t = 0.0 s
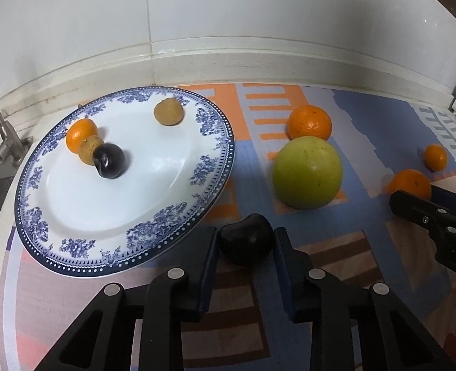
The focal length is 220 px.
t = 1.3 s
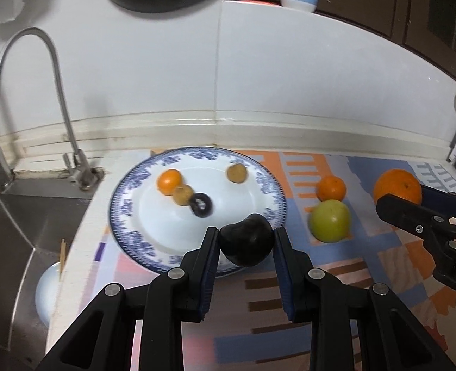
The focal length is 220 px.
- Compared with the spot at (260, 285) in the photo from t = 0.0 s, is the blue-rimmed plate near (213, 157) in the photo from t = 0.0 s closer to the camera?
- no
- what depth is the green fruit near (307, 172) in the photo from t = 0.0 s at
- About 12.1 centimeters.
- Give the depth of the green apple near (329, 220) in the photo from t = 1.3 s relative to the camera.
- Roughly 20.6 centimeters.
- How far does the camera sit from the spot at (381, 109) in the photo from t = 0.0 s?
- About 24.5 centimeters.
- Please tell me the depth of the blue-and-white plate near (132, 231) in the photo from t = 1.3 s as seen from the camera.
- It's roughly 21.7 centimeters from the lens.
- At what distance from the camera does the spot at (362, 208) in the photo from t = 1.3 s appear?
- About 26.6 centimeters from the camera.
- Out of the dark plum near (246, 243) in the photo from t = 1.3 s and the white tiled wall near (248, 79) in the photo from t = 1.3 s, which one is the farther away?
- The white tiled wall is further.
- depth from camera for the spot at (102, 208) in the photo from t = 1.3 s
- About 25.4 centimeters.
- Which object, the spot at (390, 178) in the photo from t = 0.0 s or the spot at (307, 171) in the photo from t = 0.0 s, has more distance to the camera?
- The spot at (390, 178) in the photo from t = 0.0 s.
